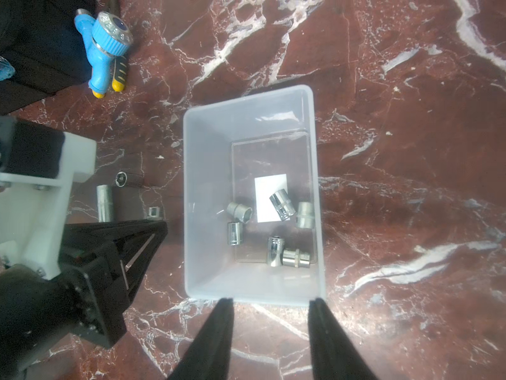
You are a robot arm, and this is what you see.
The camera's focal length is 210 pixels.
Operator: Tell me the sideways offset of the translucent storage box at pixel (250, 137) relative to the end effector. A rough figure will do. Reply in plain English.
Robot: The lateral move that lines the hand up with the translucent storage box at pixel (250, 137) is 2 cm left.
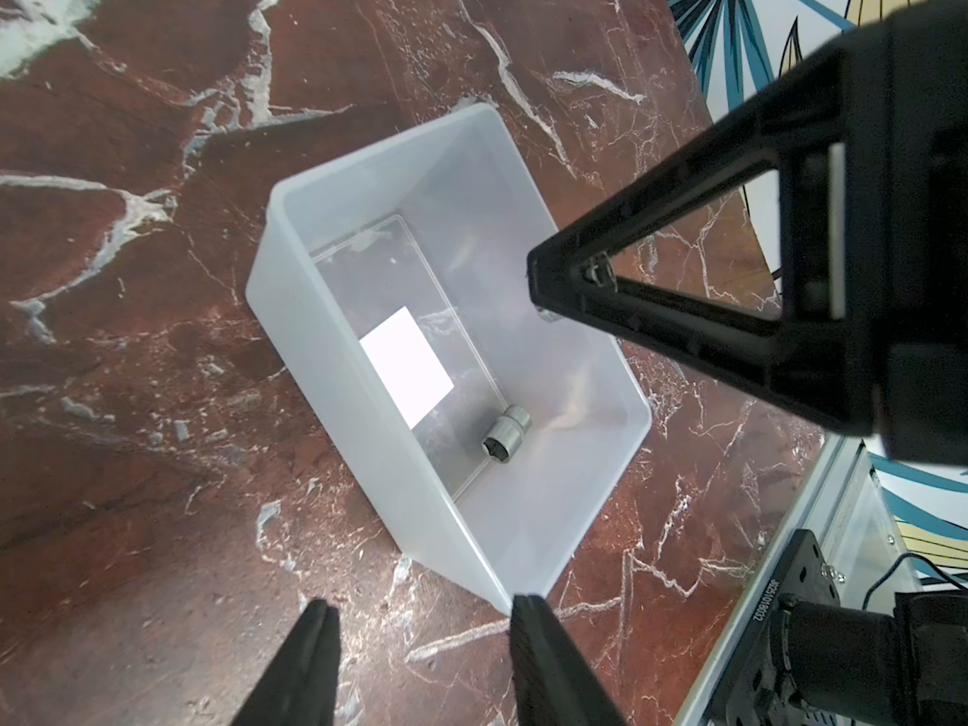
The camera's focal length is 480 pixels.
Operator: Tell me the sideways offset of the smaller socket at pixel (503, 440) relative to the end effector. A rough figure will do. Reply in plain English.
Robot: The lateral move that lines the hand up with the smaller socket at pixel (503, 440) is 4 cm right.
